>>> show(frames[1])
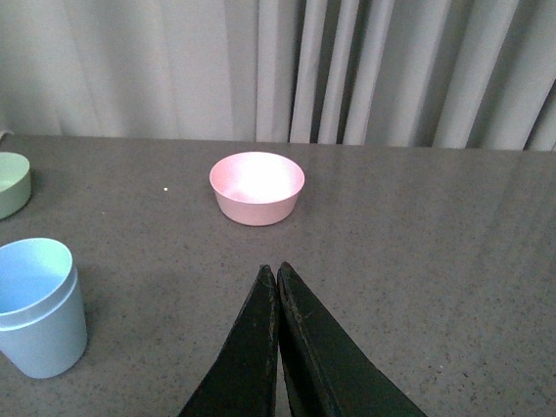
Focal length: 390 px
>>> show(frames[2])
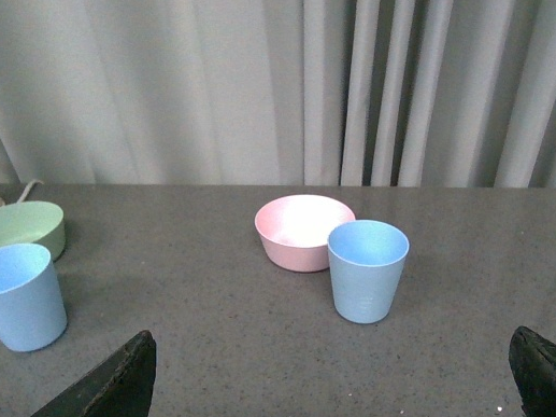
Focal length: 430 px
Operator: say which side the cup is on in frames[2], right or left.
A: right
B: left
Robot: A
